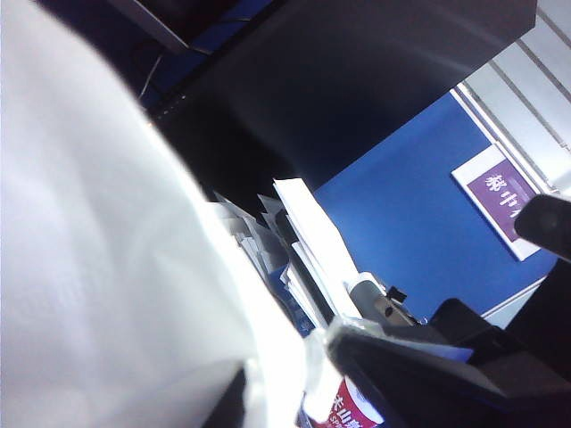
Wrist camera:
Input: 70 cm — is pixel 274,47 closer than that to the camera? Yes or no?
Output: yes
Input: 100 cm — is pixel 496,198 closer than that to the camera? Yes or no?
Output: yes
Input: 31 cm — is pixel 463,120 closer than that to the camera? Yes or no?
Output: no
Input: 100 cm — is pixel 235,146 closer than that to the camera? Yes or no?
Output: yes
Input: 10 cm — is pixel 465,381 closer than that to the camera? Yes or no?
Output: no
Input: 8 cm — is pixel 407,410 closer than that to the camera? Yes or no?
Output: no
